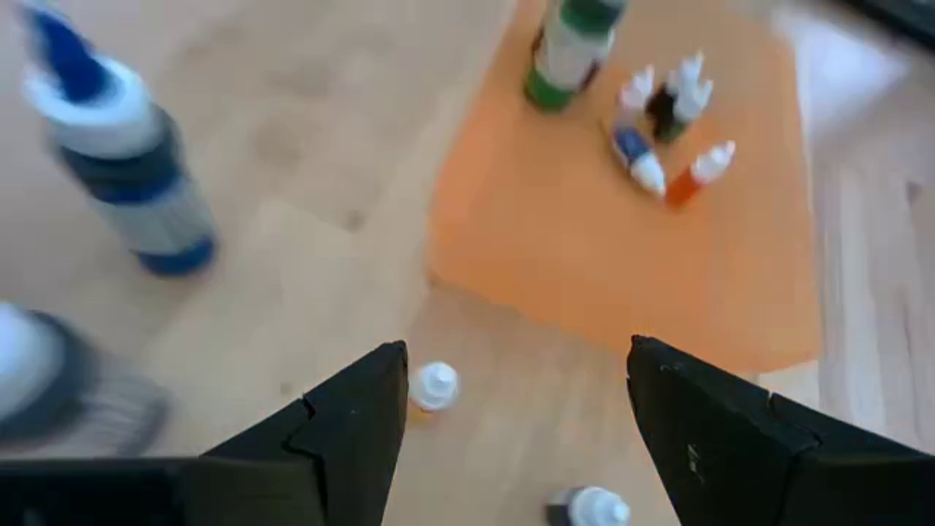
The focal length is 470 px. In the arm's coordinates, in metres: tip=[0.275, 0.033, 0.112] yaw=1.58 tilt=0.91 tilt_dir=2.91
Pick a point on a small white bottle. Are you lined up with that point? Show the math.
Small white bottle: at (433, 385)
Where the gripper would land if lowered vertically: (416, 439)
Error right in the picture ≈ -0.003 m
Error up in the picture ≈ 0.013 m
Picture right, in the arm's axes = (cos(yaw), sin(yaw)) = (cos(1.58), sin(1.58)) = (-0.009, 1.000)
Picture up, in the arm's axes = (-sin(yaw), cos(yaw)) = (-1.000, -0.009)
Move = error right · picture right + error up · picture up = -0.003 · (-0.009, 1.000) + 0.013 · (-1.000, -0.009) = (-0.013, -0.003) m
Goal = tip + move = (0.275, 0.033) + (-0.013, -0.003) = (0.262, 0.030) m
Length of the move = √((-0.013)² + (-0.003)²) = 0.013 m
Lined up (within 0.02 m)? 0.013 < 0.02, so yes
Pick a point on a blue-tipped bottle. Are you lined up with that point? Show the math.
Blue-tipped bottle: at (111, 130)
Where the gripper would land if lowered vertically: (416, 439)
Error right in the picture ≈ -0.111 m
Error up in the picture ≈ 0.063 m
Picture right, in the arm's axes = (cos(yaw), sin(yaw)) = (cos(1.58), sin(1.58)) = (-0.009, 1.000)
Picture up, in the arm's axes = (-sin(yaw), cos(yaw)) = (-1.000, -0.009)
Move = error right · picture right + error up · picture up = -0.111 · (-0.009, 1.000) + 0.063 · (-1.000, -0.009) = (-0.062, -0.112) m
Goal = tip + move = (0.275, 0.033) + (-0.062, -0.112) = (0.213, -0.079) m
Length of the move = √((-0.062)² + (-0.112)²) = 0.128 m
Lined up (within 0.02 m)? 0.128 ≥ 0.02, so no
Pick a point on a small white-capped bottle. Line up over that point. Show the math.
Small white-capped bottle: at (706, 170)
Where the gripper would land if lowered vertically: (416, 439)
Error right in the picture ≈ 0.160 m
Error up in the picture ≈ 0.158 m
Picture right, in the arm's axes = (cos(yaw), sin(yaw)) = (cos(1.58), sin(1.58)) = (-0.009, 1.000)
Picture up, in the arm's axes = (-sin(yaw), cos(yaw)) = (-1.000, -0.009)
Move = error right · picture right + error up · picture up = 0.160 · (-0.009, 1.000) + 0.158 · (-1.000, -0.009) = (-0.159, 0.159) m
Goal = tip + move = (0.275, 0.033) + (-0.159, 0.159) = (0.116, 0.192) m
Length of the move = √((-0.159)² + 0.159²) = 0.225 m
Already lined up (within 0.02 m)? 0.225 ≥ 0.02, so no
